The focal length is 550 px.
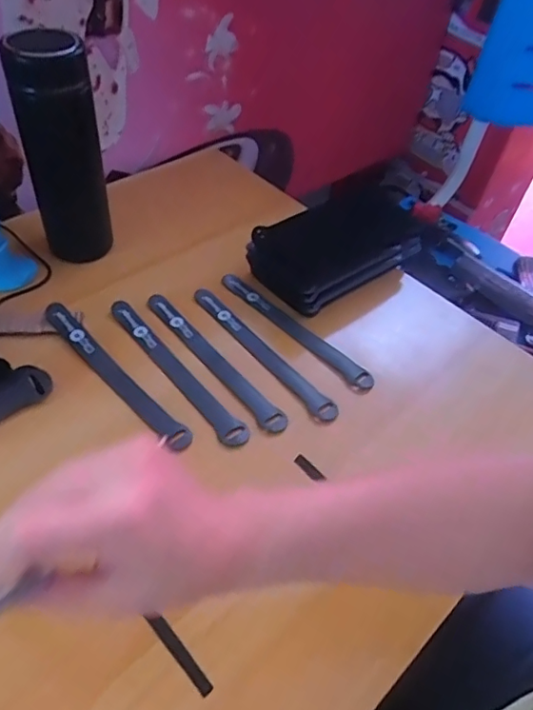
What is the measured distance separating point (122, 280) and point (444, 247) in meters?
0.53

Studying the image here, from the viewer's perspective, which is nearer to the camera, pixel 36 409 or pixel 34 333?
pixel 36 409

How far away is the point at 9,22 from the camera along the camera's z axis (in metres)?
0.59

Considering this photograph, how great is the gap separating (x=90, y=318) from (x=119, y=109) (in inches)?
13.12

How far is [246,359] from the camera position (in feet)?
1.75

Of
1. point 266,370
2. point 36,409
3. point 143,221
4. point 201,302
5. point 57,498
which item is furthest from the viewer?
point 143,221

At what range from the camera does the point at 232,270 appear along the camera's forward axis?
2.034 ft

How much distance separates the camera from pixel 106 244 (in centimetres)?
62.7

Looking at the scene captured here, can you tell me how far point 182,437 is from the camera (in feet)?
1.51

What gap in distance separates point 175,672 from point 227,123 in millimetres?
760

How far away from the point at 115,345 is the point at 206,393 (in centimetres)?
10.6

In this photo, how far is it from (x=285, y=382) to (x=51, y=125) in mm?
332

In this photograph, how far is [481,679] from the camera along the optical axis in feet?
1.44

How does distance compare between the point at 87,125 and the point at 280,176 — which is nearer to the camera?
the point at 87,125

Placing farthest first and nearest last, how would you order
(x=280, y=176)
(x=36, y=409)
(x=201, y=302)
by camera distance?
(x=280, y=176), (x=201, y=302), (x=36, y=409)

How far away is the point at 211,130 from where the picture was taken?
860mm

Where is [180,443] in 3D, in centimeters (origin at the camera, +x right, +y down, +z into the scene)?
(-7.2, 7.4, 45.8)

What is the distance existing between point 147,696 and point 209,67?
2.591 feet

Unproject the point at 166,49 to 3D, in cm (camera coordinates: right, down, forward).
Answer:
(-13.8, -42.0, 74.7)

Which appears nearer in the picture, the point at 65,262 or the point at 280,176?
the point at 65,262

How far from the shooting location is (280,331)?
0.56 meters

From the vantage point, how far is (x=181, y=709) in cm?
33.9

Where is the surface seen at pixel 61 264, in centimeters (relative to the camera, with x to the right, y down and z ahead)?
(-23.1, -10.3, 61.5)
